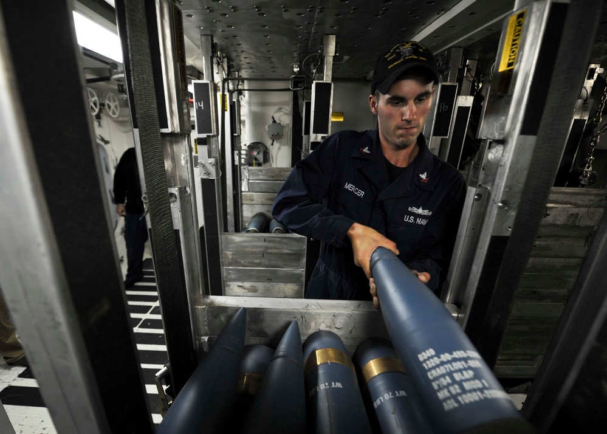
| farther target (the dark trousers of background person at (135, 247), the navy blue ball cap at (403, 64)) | dark trousers of background person |
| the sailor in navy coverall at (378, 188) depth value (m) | 1.23 |
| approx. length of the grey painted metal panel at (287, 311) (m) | 0.79 |
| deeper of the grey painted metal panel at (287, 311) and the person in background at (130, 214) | person in background |
